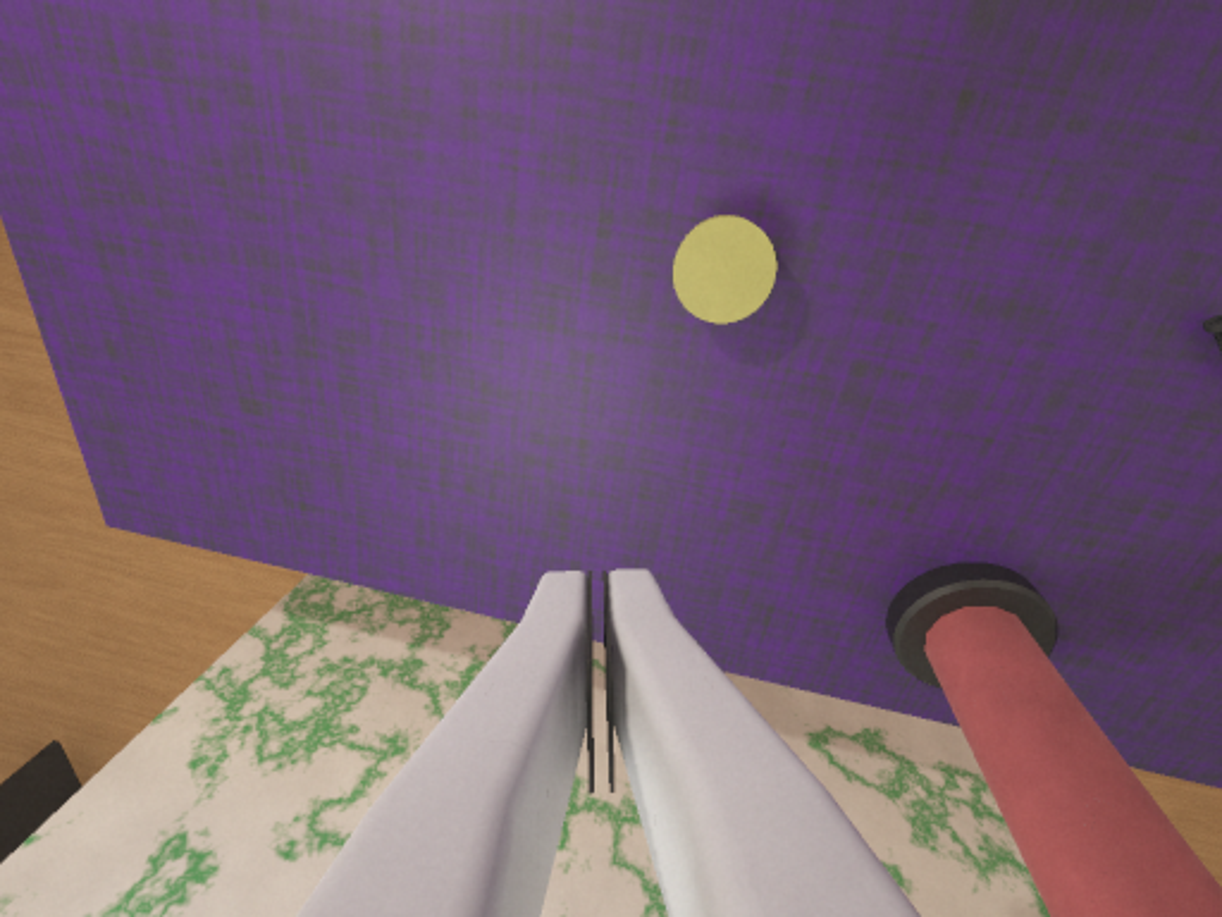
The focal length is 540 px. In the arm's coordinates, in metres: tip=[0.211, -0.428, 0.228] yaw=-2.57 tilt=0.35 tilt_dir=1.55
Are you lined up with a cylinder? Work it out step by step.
Cylinder: pixel (724, 268)
Spot straight below the gripper: (668, 354)
Error right in the image ≈ 0.026 m
Error up in the image ≈ 0.050 m
Image right, in the arm's axes = (cos(yaw), sin(yaw)) = (cos(-2.57), sin(-2.57)) = (-0.841, -0.541)
Image up, in the arm's axes = (-sin(yaw), cos(yaw)) = (0.541, -0.841)
Move = error right × image right + error up × image up = 0.026 × (-0.841, -0.541) + 0.050 × (0.541, -0.841) = (0.005, -0.056) m
Goal = tip + move = (0.211, -0.428) + (0.005, -0.056) = (0.216, -0.484) m
Length of the move = √(0.005² + (-0.056)²) = 0.056 m
Lined up (within 0.02 m)? 0.056 ≥ 0.02, so no
